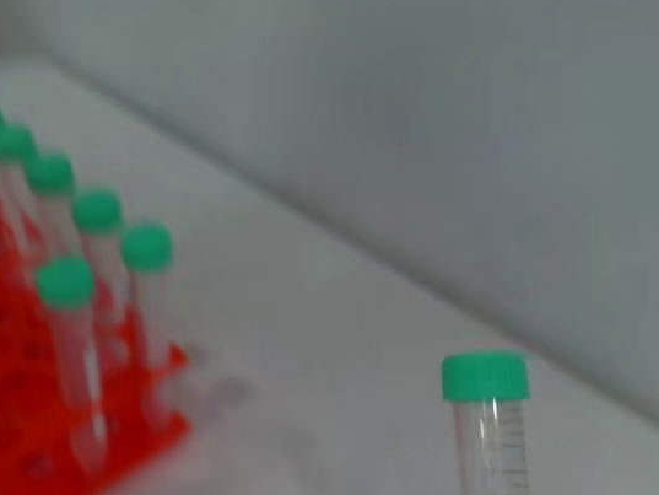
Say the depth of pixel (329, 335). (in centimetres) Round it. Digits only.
48
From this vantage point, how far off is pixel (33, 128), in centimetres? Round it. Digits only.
66
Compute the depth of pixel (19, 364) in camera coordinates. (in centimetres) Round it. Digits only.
35
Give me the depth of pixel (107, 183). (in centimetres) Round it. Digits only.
60
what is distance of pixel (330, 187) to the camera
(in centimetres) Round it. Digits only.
55
